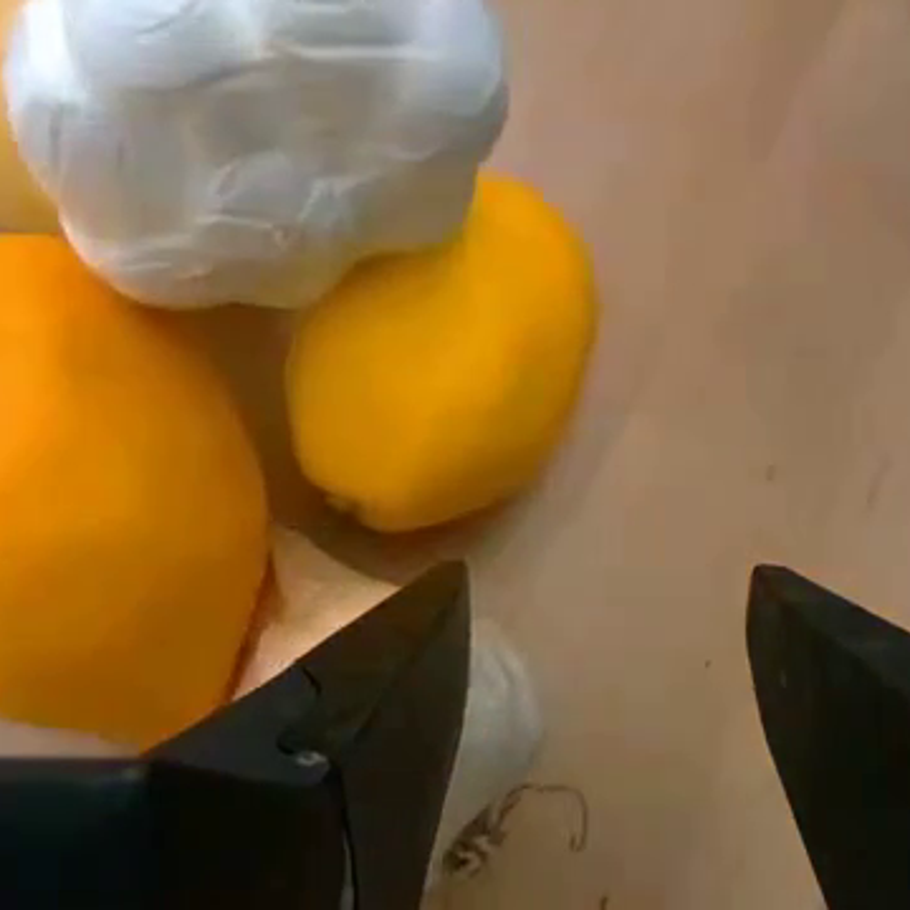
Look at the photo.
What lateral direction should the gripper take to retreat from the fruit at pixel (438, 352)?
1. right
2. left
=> 1
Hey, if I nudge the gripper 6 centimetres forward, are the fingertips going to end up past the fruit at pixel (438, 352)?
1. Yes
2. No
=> 1
